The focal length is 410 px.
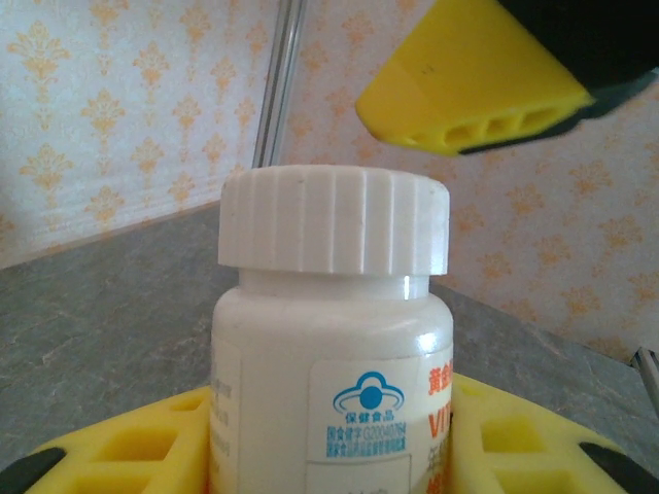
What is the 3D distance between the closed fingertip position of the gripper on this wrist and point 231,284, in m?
0.441

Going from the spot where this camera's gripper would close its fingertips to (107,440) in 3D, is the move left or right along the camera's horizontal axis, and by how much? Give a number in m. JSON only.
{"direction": "left", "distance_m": 0.036}

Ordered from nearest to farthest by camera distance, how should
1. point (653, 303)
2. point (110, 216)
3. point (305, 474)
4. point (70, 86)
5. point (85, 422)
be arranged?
point (305, 474) < point (85, 422) < point (70, 86) < point (110, 216) < point (653, 303)

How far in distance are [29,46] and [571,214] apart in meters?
0.730

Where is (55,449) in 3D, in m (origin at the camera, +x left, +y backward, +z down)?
(0.042, -0.062, 0.031)

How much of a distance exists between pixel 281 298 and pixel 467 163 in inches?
26.53

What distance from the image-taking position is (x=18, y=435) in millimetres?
283

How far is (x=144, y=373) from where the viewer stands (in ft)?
1.177

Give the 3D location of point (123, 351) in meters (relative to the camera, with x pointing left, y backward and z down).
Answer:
(0.188, -0.375, 0.097)

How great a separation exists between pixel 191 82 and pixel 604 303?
2.384ft

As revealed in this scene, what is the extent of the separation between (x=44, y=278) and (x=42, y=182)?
0.373 ft

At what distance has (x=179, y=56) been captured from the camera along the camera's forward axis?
0.567m

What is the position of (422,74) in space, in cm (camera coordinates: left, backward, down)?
(-3.0, -12.2, -5.2)

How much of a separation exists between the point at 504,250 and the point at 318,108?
0.420 metres

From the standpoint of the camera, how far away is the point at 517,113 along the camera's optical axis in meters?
0.115

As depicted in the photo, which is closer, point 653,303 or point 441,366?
point 441,366

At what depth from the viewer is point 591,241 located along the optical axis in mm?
620

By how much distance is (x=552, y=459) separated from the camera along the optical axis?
6.1cm

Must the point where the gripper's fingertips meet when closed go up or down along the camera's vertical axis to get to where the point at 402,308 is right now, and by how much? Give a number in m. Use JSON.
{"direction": "up", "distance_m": 0.026}

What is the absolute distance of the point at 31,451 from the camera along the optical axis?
276 mm

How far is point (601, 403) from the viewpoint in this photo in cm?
47.6

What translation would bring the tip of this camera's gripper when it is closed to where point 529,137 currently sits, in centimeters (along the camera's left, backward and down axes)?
(-6.5, -3.7, -7.1)

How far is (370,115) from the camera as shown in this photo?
0.118 m

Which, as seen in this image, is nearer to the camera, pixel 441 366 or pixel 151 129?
pixel 441 366

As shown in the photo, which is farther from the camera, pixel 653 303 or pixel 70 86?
pixel 653 303

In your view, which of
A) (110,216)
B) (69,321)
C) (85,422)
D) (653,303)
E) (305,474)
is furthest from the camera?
(653,303)

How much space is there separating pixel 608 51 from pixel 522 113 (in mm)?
30
